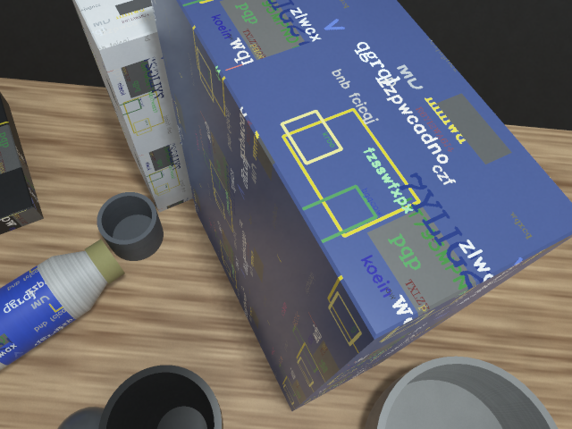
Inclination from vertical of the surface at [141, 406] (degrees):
6 degrees
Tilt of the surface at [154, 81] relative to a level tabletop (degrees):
90 degrees
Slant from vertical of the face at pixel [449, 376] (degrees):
6 degrees
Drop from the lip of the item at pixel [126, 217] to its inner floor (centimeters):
3 centimetres
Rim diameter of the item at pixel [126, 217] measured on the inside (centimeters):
4 centimetres
